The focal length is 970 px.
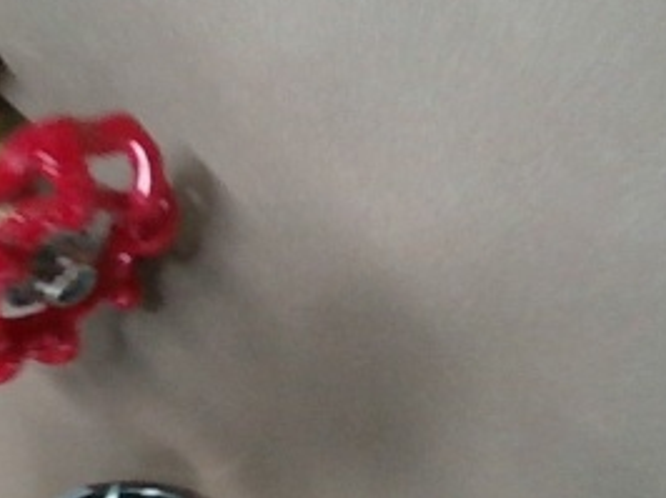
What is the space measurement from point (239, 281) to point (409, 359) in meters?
0.03

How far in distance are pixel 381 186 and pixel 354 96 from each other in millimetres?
16

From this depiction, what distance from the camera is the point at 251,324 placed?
17.5 cm

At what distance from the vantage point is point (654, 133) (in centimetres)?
16.1

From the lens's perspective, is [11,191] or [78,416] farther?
[78,416]

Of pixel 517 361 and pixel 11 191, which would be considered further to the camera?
pixel 517 361

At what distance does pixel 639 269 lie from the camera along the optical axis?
16.4 cm

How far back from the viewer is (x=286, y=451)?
0.583ft

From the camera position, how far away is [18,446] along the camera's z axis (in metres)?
0.19

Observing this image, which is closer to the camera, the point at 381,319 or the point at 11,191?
the point at 11,191

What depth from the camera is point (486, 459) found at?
0.17 meters

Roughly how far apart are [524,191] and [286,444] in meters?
0.06

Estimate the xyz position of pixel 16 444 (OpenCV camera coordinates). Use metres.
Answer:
(-0.064, 0.039, 0.187)

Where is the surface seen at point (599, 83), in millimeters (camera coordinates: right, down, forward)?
(41, -26, 161)

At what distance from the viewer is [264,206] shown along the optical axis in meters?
0.17

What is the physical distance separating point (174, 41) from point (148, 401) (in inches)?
2.64

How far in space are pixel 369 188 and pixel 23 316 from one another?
62 mm

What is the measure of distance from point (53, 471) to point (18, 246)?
0.07m

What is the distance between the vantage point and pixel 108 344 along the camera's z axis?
0.18 metres

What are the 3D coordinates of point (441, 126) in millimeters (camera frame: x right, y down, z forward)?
(17, -20, 166)

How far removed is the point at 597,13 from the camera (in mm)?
160
